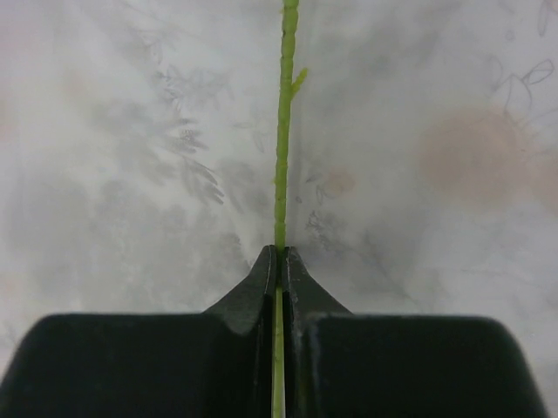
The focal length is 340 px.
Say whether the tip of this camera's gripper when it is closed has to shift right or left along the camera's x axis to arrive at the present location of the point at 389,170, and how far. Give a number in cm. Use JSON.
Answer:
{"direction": "right", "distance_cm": 4.6}

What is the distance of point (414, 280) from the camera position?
5.51 inches

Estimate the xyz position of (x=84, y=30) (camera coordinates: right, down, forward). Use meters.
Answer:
(-0.101, -0.093, 0.172)

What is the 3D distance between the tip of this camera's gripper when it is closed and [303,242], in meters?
0.013

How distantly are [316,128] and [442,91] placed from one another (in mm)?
51

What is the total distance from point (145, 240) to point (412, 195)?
127 mm

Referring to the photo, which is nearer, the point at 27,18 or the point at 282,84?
the point at 282,84

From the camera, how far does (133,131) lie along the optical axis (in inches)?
6.63

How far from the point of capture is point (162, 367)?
1.20 inches

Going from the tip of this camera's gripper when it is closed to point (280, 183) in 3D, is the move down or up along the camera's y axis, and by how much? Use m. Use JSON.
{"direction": "up", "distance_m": 0.032}

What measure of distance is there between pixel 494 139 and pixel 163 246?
0.152 m

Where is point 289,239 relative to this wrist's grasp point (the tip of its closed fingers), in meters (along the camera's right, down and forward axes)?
(0.005, -0.008, 0.003)

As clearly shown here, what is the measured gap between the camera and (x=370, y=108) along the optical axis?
14.1cm

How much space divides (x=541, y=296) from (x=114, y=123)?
204 millimetres

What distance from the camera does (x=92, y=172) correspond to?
0.576 feet

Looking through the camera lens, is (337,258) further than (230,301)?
Yes

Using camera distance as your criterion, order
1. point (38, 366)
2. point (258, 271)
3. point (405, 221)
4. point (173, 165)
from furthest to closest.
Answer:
point (173, 165), point (405, 221), point (258, 271), point (38, 366)

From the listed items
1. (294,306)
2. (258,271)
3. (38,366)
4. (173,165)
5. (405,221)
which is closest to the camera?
(38,366)

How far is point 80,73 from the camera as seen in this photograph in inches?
6.86

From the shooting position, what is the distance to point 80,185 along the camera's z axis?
0.178 meters

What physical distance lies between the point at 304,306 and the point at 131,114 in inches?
5.42

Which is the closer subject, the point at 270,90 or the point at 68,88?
the point at 270,90

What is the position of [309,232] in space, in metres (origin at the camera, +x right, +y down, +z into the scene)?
(0.012, 0.008, 0.150)

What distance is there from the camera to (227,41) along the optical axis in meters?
0.154

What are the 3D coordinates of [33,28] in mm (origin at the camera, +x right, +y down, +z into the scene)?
(-133, -98, 180)

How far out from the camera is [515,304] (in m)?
0.131

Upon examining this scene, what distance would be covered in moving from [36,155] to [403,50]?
0.630ft
